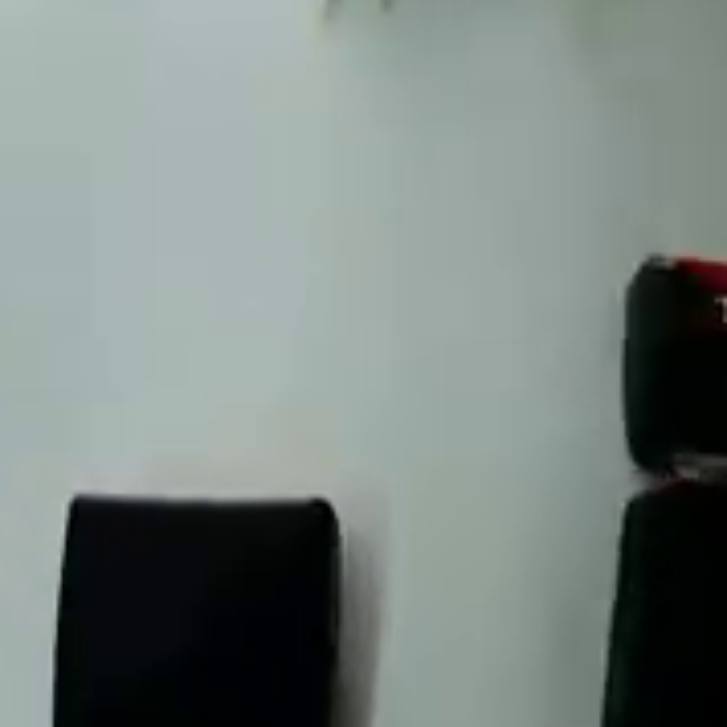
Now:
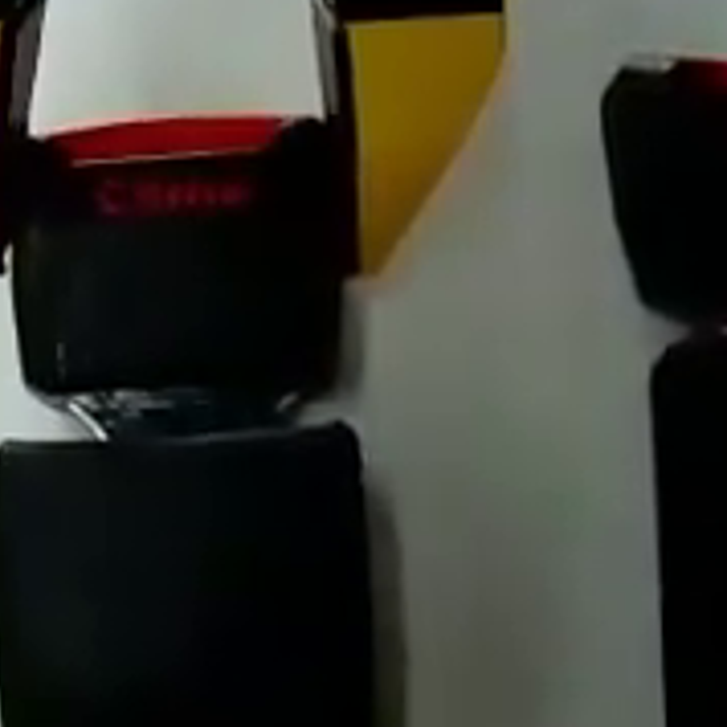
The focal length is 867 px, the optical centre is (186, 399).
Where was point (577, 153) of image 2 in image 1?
[603, 328]
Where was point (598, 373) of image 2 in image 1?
[585, 509]
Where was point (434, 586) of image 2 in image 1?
[422, 654]
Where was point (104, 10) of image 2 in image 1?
[245, 166]
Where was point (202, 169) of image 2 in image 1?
moved
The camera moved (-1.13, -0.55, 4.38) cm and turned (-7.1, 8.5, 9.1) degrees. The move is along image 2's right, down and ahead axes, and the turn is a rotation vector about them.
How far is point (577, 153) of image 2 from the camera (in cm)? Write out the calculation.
Match in image 1: (603, 328)
Lens distortion: too large to triangulate
Depth ≈ 15.0 cm
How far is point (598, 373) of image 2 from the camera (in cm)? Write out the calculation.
Match in image 1: (585, 509)
Lens distortion: too large to triangulate
Depth ≈ 13.9 cm
